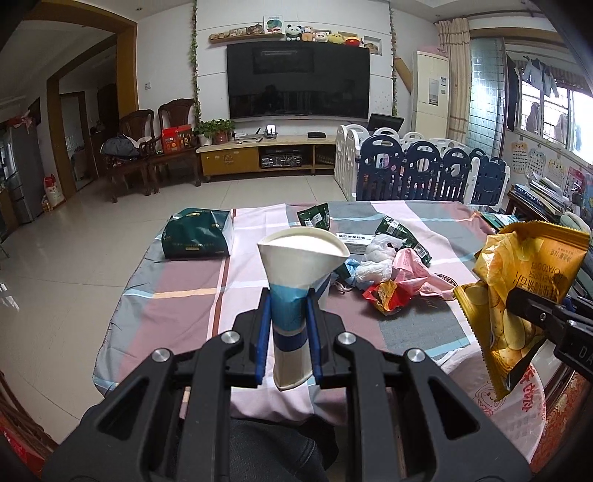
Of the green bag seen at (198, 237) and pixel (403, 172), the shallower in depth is the green bag seen at (198, 237).
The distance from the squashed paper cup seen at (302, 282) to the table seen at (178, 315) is 0.32 m.
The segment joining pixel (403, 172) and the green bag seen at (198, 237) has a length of 1.61 m.
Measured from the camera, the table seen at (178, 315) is 0.34 m away.
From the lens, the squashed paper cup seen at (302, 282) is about 0.11 m away.
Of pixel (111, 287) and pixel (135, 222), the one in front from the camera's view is pixel (111, 287).
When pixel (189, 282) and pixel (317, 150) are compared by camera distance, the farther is pixel (317, 150).
